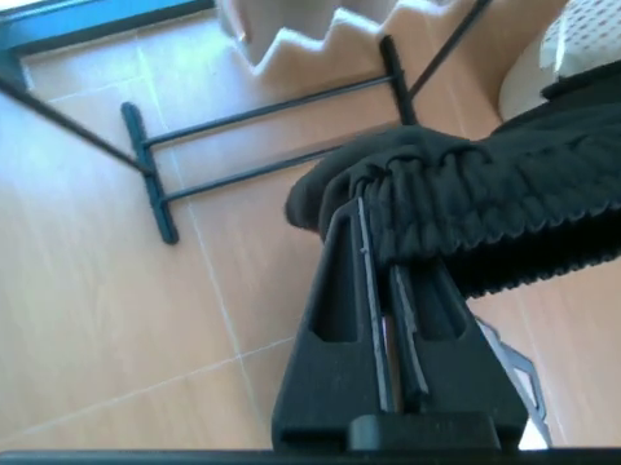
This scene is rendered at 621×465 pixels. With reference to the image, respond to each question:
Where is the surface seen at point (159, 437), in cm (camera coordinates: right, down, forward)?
(-41.4, 56.8, 120.4)

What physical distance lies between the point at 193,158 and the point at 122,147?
0.193 meters

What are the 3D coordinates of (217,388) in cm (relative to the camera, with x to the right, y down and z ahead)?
(-25.8, 44.0, 122.0)

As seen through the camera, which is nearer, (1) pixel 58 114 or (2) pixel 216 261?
(1) pixel 58 114

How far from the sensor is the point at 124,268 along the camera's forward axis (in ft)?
4.008

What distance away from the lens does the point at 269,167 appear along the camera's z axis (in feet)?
4.048

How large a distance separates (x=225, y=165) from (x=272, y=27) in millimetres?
395

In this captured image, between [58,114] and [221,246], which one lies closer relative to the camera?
[58,114]

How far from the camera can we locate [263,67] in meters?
1.251

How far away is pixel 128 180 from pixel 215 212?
0.254 metres

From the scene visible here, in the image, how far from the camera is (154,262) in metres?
1.226

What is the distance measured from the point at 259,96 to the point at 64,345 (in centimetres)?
88.1

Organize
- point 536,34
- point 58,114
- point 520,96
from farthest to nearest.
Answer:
point 536,34
point 520,96
point 58,114

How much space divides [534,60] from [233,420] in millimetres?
1253

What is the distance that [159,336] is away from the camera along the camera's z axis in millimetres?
1219

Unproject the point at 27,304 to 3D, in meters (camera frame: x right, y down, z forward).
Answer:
(-0.763, 0.195, 1.206)

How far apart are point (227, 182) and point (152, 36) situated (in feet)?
1.533

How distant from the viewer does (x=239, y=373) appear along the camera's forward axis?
1.225 meters

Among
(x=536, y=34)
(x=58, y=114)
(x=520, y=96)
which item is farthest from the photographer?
(x=536, y=34)

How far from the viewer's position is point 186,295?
1.228 metres

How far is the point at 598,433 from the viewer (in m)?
1.237

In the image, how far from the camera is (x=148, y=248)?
1.226 metres
